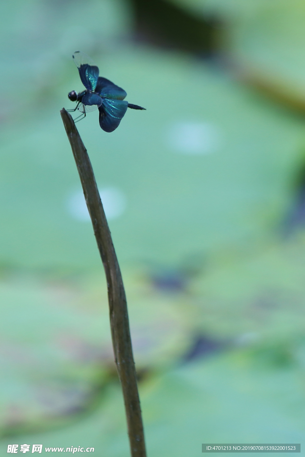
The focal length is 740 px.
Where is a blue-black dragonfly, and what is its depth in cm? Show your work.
Position in the image: (99, 95)
Endpoints: (73, 55), (118, 125)
Apparent span = sqrt((118 - 73)**2 + (125 - 55)**2) = 83 px
Physical span ~ 3.8 cm
Depth = focal length * physical span / apparent span = 740 * 3.8 / 83 = 33.9 cm
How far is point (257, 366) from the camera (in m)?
0.489
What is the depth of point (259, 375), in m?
0.483
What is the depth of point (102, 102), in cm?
33.4
